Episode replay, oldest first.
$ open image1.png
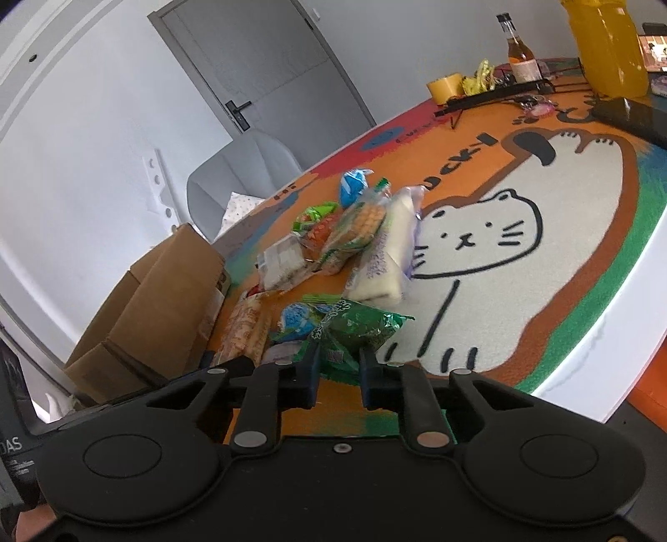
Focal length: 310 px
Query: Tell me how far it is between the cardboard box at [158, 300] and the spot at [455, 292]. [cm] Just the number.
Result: 24.9
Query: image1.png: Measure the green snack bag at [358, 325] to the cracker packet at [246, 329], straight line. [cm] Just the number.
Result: 11.8
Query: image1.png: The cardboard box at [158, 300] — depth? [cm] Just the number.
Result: 25.1
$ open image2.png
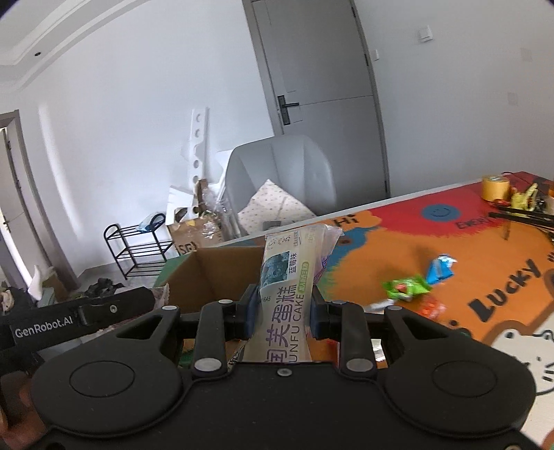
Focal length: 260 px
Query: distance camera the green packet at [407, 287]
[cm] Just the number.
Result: 28.8
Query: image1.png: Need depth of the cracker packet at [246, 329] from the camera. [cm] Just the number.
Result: 21.9
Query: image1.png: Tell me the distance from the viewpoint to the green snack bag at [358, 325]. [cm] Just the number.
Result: 13.2
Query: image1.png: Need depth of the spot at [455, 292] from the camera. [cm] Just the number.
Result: 18.4
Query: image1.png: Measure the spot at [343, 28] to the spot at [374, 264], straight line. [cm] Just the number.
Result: 172.9
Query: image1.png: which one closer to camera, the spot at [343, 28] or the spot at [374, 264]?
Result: spot at [374, 264]
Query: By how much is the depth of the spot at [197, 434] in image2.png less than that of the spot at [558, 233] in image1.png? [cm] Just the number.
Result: 13.2
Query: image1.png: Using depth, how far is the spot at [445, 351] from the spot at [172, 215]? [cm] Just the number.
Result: 195.7
